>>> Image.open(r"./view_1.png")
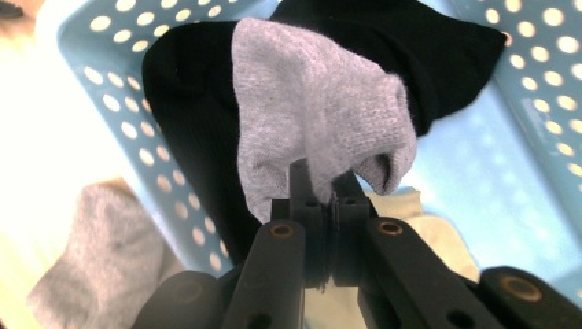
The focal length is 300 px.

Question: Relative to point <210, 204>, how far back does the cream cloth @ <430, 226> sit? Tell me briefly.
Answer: Just about 1.4 inches.

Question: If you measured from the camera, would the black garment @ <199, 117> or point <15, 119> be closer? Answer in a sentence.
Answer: The black garment @ <199, 117> is closer.

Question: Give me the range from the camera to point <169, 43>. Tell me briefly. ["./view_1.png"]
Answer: Close to 6.2 inches.

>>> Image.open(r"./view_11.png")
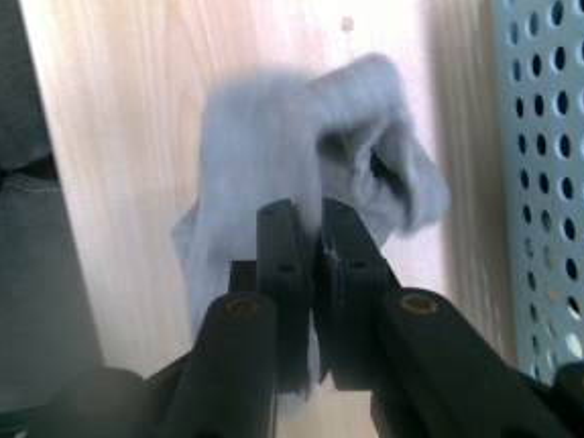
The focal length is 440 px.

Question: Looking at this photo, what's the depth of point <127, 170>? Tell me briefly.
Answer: 8.4 inches from the camera.

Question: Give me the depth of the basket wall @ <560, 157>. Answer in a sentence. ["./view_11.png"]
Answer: I'd estimate 6.4 inches.

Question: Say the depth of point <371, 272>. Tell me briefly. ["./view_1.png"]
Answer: 2.9 inches or so.

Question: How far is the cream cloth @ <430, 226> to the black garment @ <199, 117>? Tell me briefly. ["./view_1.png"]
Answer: Roughly 6.4 inches in a straight line.

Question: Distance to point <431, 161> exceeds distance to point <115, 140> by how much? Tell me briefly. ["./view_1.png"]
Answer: 2.9 inches more distance.

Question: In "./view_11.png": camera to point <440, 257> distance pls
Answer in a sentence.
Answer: It's roughly 8.8 inches from the lens.

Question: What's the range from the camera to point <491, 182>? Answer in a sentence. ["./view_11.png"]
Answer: The depth is 8.5 inches.

